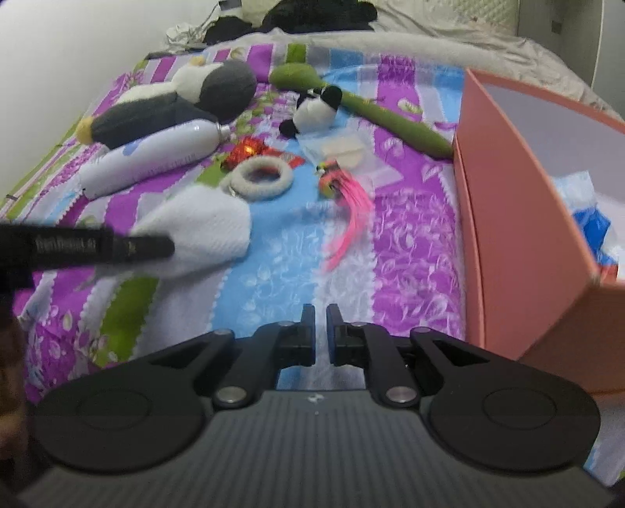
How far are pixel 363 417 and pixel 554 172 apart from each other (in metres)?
0.406

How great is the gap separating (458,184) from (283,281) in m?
0.199

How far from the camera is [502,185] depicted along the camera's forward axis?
14.1 centimetres

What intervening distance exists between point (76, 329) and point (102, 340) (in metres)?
0.045

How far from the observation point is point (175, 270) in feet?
0.674

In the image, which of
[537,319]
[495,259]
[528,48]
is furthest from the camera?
[528,48]

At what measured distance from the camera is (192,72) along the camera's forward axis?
0.388m

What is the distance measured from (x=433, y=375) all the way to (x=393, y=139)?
346 millimetres

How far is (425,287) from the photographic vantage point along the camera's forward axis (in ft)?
0.603

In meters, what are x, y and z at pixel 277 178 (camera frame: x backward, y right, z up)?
(-0.309, -0.043, 0.067)

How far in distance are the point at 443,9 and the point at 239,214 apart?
3.865 feet

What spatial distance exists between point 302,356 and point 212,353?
0.031 m

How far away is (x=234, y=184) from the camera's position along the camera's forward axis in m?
0.281

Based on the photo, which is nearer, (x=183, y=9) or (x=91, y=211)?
(x=91, y=211)

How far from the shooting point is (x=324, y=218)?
0.832ft

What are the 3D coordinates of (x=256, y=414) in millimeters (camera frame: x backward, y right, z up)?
(-51, -12, -35)

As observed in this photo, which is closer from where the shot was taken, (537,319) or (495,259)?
(537,319)

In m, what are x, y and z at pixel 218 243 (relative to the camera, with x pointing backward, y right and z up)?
(-0.220, -0.078, -0.002)

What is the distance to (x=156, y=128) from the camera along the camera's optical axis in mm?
375

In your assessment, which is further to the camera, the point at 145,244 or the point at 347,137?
the point at 347,137

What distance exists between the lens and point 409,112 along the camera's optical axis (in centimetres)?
41.8

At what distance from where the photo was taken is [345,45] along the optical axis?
0.555 m

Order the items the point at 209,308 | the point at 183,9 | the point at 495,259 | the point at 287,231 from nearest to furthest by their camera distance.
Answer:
the point at 495,259, the point at 209,308, the point at 287,231, the point at 183,9
